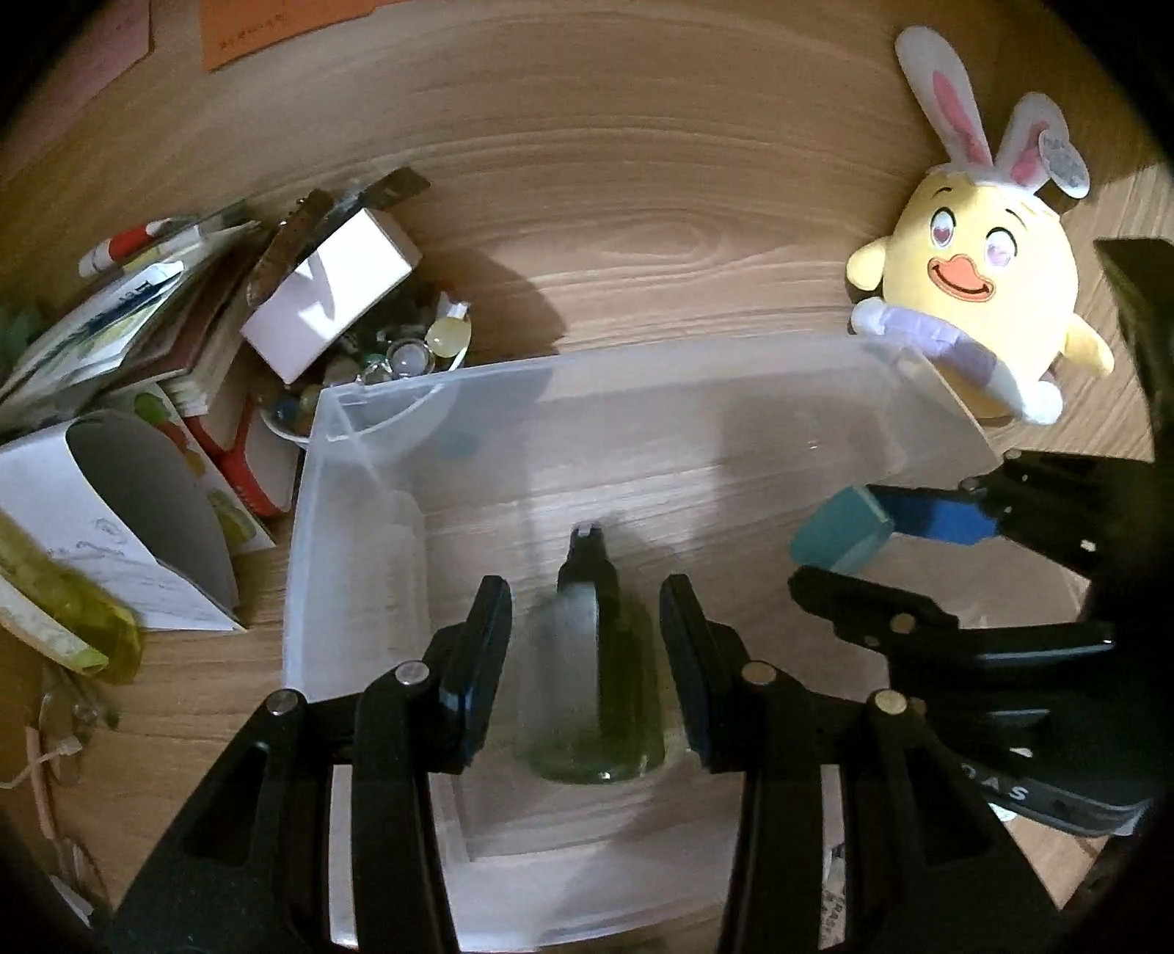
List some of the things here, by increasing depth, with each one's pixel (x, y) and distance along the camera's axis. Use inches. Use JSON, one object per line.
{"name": "book", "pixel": [216, 431], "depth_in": 5.3}
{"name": "small white box", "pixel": [369, 255], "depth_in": 5.5}
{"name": "book", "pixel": [261, 466], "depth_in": 6.4}
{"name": "clear plastic bin", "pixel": [703, 459], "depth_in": 8.2}

